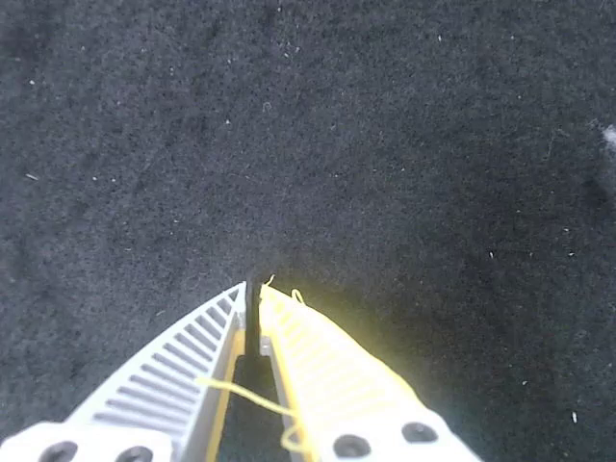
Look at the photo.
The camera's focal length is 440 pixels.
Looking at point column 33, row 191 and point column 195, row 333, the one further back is point column 33, row 191.
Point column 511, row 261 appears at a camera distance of 14.2 cm.
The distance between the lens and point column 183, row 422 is 7.7 cm.
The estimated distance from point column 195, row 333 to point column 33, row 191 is 7.3 cm.
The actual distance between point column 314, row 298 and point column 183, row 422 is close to 6.6 cm.
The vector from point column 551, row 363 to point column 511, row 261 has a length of 3.5 cm.
